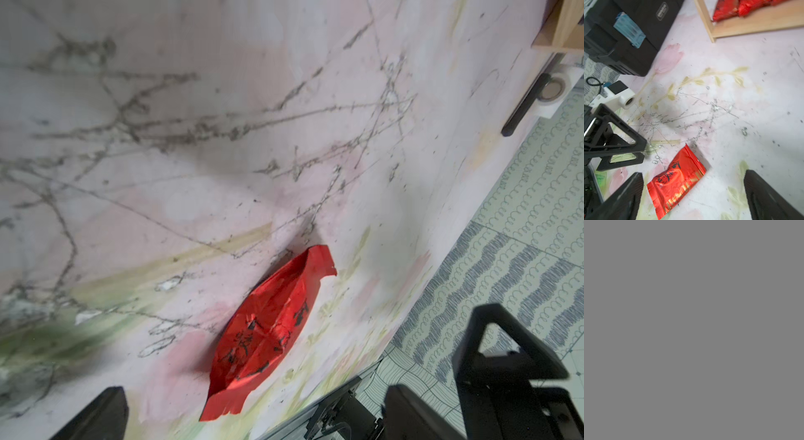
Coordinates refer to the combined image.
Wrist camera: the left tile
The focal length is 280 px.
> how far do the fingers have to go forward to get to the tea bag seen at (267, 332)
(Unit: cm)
4.3 cm
